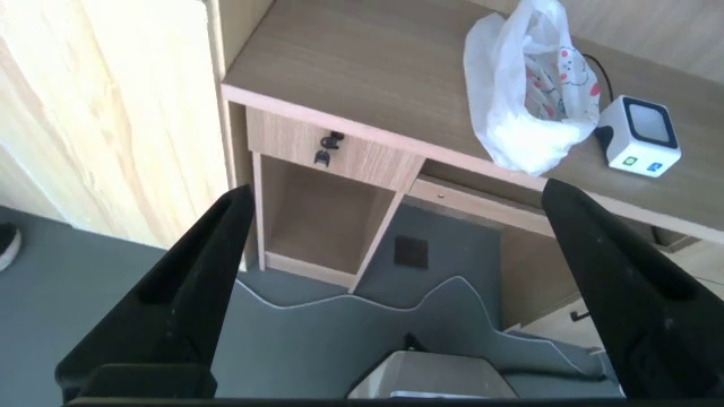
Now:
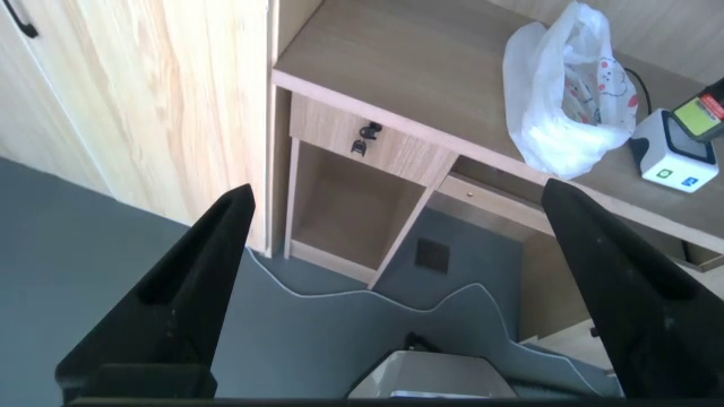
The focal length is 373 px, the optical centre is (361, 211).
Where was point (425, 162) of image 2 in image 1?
[392, 167]
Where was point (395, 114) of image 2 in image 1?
[356, 122]
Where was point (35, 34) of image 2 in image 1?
out of view
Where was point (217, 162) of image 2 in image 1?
[176, 182]
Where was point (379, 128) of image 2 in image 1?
[341, 137]
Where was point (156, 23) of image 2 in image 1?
[87, 41]
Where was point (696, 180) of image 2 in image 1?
[660, 165]
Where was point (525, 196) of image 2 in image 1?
[497, 193]
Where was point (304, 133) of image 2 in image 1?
[264, 147]
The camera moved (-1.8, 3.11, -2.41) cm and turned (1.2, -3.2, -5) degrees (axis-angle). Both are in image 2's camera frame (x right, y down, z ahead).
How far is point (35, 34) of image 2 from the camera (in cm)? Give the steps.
In image 1: out of view, so can't triangulate
Depth ≈ 65.3 cm
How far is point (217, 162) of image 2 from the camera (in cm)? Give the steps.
In image 1: (176, 182)
Lens distortion: small
With the camera's turn undone = (176, 182) rotated by (-1.2, 3.2, 5) degrees = (204, 176)
Disparity in y = 176 - 162 = 14 px
Pixels from centre = 176 - 211 = -35 px
Depth = (focal length × move down - pixels from centre × move ahead) / disparity = (373 × 3.11 - (-35) × (-2.41)) / 14 = (1160.03 - 84.35) / 14 = 1075.68 / 14 = 76.8 cm
